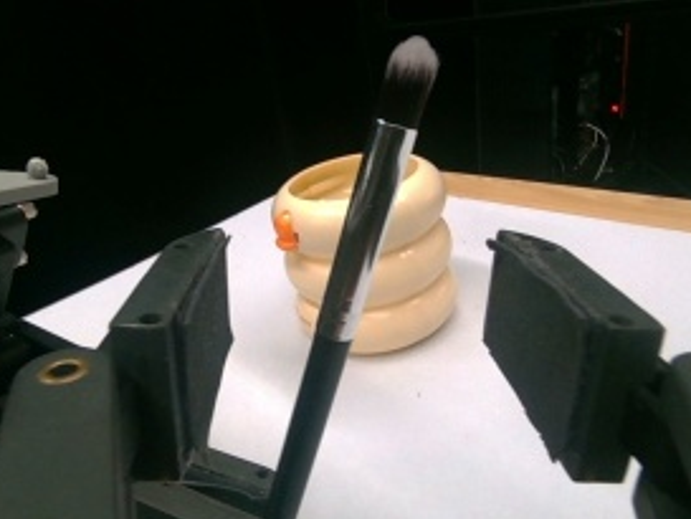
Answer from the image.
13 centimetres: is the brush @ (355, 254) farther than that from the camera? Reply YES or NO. NO
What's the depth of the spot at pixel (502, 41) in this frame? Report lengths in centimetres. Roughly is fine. 137
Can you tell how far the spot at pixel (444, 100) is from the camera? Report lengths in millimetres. 1415
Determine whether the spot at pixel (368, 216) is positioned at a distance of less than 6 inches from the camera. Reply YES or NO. YES
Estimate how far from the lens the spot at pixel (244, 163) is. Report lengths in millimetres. 1160
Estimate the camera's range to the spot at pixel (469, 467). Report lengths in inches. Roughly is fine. 10
